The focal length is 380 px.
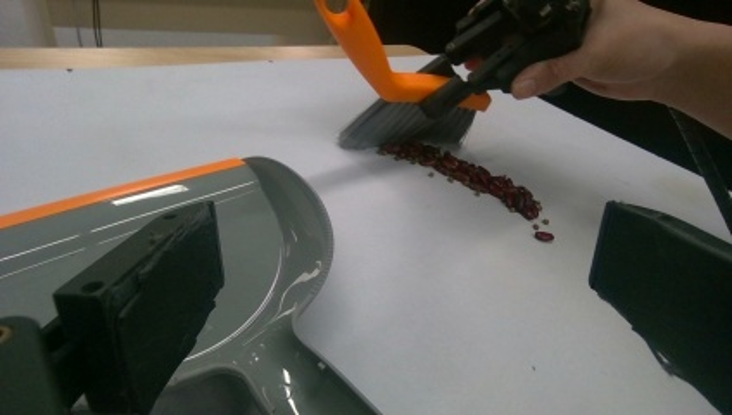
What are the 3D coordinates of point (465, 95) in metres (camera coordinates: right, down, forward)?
(0.081, -0.088, 0.299)

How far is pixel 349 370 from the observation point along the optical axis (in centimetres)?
17.0

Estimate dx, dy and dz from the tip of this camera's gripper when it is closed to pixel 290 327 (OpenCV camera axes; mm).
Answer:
(-39, 40, 31)

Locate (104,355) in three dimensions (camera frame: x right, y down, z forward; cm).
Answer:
(-3.8, 2.2, 5.4)

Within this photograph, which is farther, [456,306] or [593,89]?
[593,89]

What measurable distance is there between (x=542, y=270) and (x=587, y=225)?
0.10 m

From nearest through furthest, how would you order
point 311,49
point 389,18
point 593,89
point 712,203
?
point 593,89 → point 712,203 → point 311,49 → point 389,18

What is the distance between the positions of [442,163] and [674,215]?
0.861 ft

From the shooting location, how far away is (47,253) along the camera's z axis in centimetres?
17.5

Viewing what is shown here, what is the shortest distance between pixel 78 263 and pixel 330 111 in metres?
0.26

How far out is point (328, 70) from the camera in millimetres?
479

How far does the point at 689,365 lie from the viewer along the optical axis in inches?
2.82

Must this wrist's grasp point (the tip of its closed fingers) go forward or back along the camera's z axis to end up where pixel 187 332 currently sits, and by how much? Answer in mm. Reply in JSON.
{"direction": "back", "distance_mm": 40}

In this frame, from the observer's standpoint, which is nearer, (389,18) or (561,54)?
(561,54)

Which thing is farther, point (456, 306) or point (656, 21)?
point (656, 21)

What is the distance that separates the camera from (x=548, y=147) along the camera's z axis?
17.80 inches

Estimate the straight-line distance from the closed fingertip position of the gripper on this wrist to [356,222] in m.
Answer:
0.14

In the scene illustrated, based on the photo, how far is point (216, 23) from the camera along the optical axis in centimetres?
144.7

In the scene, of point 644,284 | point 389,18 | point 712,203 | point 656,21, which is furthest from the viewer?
point 389,18

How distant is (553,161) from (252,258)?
36.1 cm

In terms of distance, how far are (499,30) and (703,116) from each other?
0.18 meters

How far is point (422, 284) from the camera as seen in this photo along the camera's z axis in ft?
0.73

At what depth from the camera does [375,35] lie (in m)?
0.26

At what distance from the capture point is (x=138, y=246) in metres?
0.07

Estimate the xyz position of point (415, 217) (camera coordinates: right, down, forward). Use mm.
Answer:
(37, 8, 275)

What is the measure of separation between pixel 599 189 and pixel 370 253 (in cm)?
29.9

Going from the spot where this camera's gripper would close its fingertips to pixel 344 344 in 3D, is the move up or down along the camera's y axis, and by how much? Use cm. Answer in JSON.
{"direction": "down", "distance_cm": 6.0}
